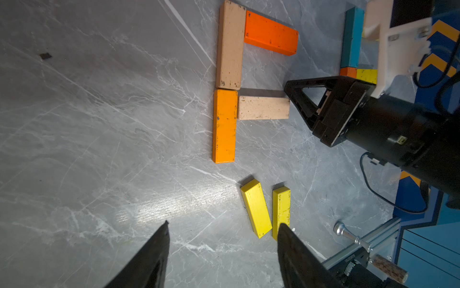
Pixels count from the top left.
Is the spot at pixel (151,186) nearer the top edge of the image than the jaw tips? Yes.
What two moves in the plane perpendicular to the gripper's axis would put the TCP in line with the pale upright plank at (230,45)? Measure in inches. Right by 0.3 in, then up by 3.8 in.
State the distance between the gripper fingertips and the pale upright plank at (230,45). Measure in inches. 7.3 in.
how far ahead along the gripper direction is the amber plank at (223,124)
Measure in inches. 5.1 in.
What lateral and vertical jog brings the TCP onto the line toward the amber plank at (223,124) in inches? Left by 0.1 in, then up by 0.6 in.
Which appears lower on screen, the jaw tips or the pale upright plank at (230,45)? The jaw tips.
